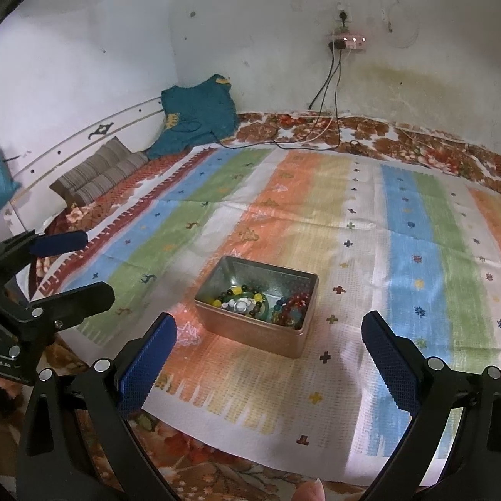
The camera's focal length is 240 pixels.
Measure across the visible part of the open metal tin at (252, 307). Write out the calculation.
Physical span ≈ 11.3 cm
Edge pixels: (244, 344), (264, 263)
Span in the image = sqrt((264 - 244)^2 + (344 - 263)^2) = 83 px
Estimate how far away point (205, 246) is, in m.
0.443
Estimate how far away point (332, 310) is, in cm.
32.5
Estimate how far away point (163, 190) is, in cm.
64.6
